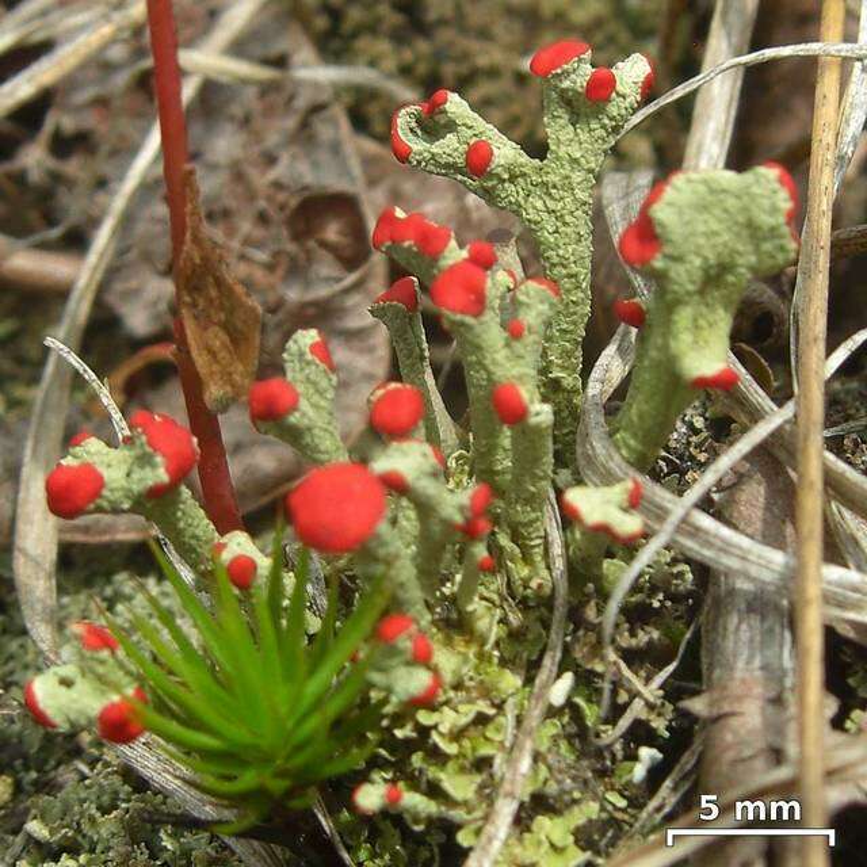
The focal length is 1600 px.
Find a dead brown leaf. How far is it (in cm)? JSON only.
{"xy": [216, 313], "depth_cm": 5.4}
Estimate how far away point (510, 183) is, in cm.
5.2
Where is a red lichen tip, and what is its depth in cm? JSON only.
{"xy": [336, 507], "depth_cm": 4.3}
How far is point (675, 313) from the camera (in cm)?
4.6
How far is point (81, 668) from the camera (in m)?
0.047
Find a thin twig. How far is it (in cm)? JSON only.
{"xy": [531, 714], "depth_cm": 4.9}
